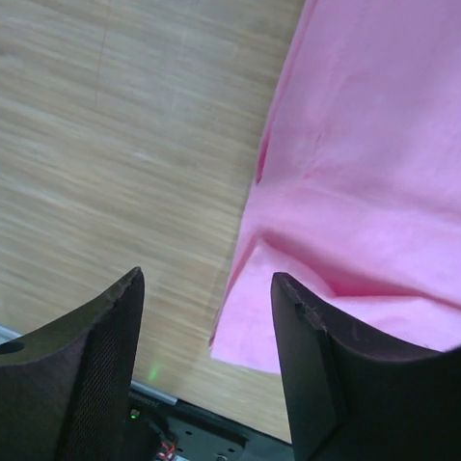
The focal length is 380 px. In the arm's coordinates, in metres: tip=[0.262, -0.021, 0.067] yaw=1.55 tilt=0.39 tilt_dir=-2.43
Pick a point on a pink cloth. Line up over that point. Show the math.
Pink cloth: pixel (388, 193)
Going straight down, the gripper lands at: (239, 209)
Gap right in the picture ≈ 0.067 m
Gap up in the picture ≈ 0.020 m
Picture right, in the arm's axes = (cos(yaw), sin(yaw)) = (cos(1.55), sin(1.55)) = (0.021, 1.000)
Picture up, in the arm's axes = (-sin(yaw), cos(yaw)) = (-1.000, 0.021)
Move = gap right × picture right + gap up × picture up = 0.067 × (0.021, 1.000) + 0.020 × (-1.000, 0.021) = (-0.019, 0.067) m
New position = tip + move = (0.262, -0.021) + (-0.019, 0.067) = (0.243, 0.046) m
Length of the move = √((-0.019)² + 0.067²) = 0.070 m
Lined up before the move (within 0.02 m)? 0.070 ≥ 0.02, so no
